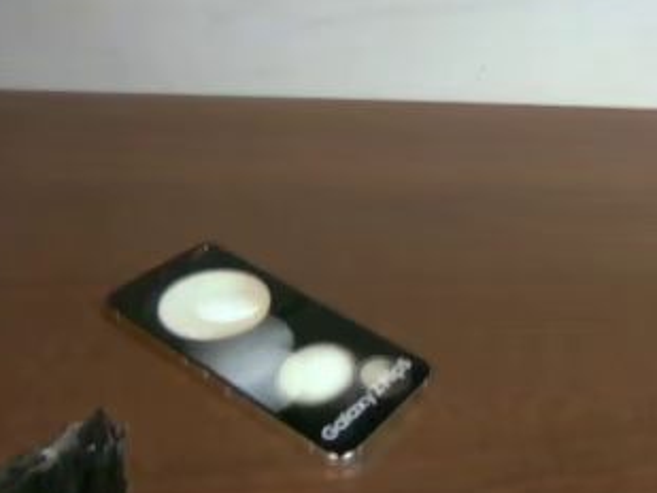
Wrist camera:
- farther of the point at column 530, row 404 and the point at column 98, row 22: The point at column 98, row 22
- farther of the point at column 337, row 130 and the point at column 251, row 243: The point at column 337, row 130
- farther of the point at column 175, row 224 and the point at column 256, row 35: The point at column 256, row 35
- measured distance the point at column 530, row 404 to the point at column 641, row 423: 5.4 centimeters
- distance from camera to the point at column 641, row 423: 31.3 centimeters
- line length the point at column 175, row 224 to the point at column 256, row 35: 21.5 centimeters
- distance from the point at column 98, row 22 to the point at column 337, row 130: 21.2 centimeters
